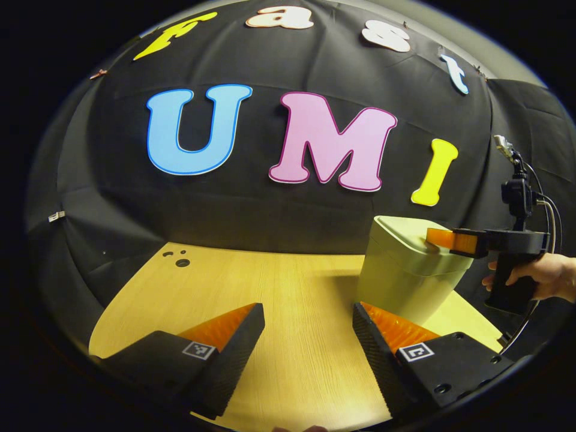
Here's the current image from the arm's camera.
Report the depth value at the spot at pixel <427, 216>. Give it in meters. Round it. 0.63m
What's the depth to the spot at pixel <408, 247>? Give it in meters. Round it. 0.26m
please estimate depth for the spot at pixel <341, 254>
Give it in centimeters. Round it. 70cm
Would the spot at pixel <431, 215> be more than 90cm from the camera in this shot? no
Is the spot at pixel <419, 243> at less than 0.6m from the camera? yes
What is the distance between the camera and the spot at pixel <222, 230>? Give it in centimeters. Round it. 63cm
